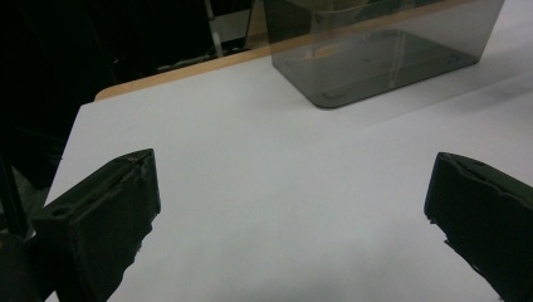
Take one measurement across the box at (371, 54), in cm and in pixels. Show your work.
True size ≈ 25.3 cm
Endpoints: (272, 54), (482, 54)
Size in the image = 482 - 272 = 210 px
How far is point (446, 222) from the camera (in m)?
0.08
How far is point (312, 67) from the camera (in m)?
0.28
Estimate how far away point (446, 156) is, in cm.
8.2
